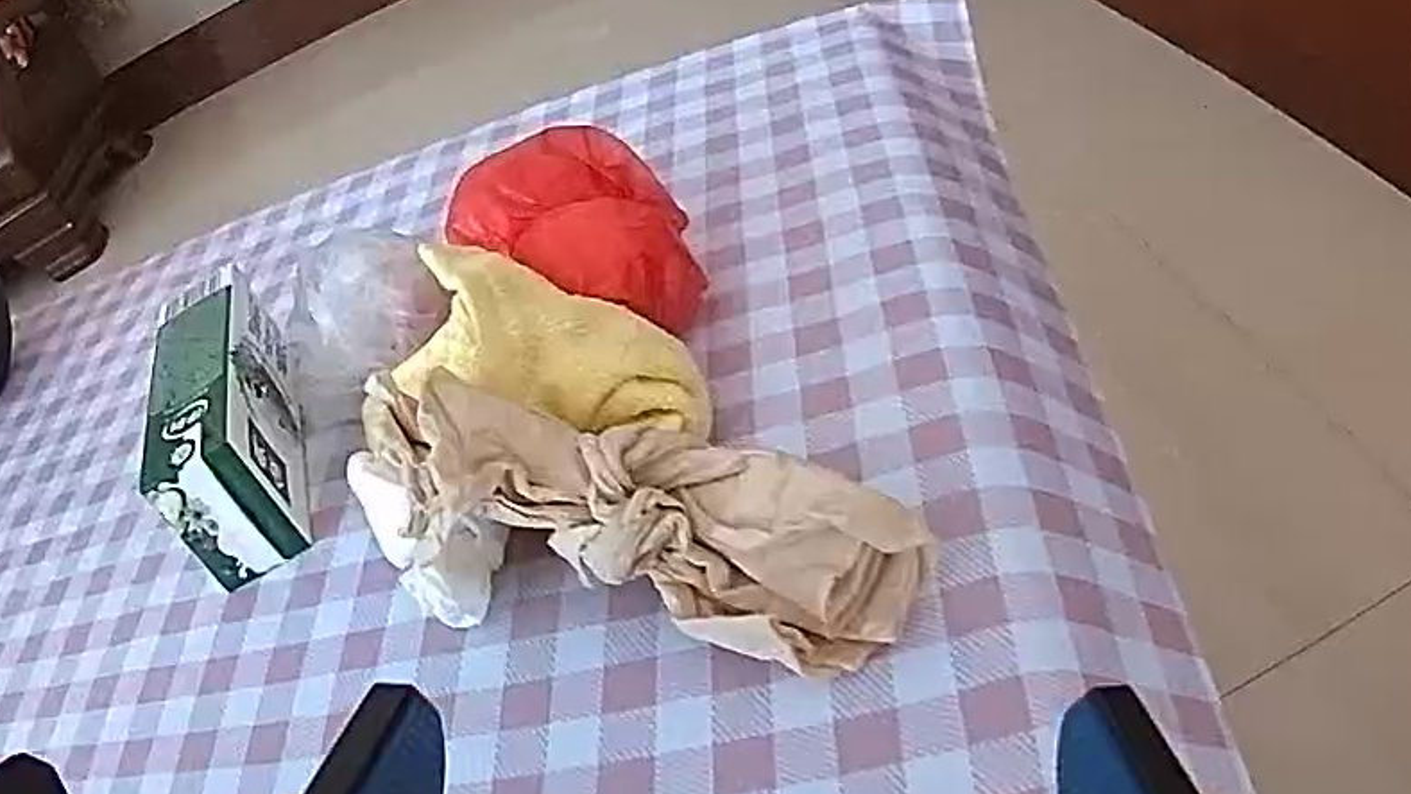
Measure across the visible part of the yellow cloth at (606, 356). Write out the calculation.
Actual span: about 7.4 cm
Opposite edges: (445, 322), (701, 376)
Span in the image = sqrt((701 - 445)^2 + (376 - 322)^2) = 262 px
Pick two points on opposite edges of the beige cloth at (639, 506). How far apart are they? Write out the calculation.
Actual span: about 3.9 cm
Opposite edges: (616, 583), (664, 429)
Span in the image = sqrt((664 - 616)^2 + (583 - 429)^2) = 161 px
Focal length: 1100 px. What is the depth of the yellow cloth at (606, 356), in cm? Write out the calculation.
Depth = focal length * actual span / span in the image = 1100 * 7.4 / 262 = 31.1 cm
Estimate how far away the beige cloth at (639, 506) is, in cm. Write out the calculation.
Depth = focal length * actual span / span in the image = 1100 * 3.9 / 161 = 26.6 cm
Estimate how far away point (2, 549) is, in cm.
42.1
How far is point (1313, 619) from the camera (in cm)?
69.6
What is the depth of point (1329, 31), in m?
0.965
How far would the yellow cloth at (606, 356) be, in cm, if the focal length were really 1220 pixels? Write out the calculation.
Depth = focal length * actual span / span in the image = 1220 * 7.4 / 262 = 34.5 cm
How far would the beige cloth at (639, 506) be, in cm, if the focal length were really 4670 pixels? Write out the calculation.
Depth = focal length * actual span / span in the image = 4670 * 3.9 / 161 = 113.1 cm
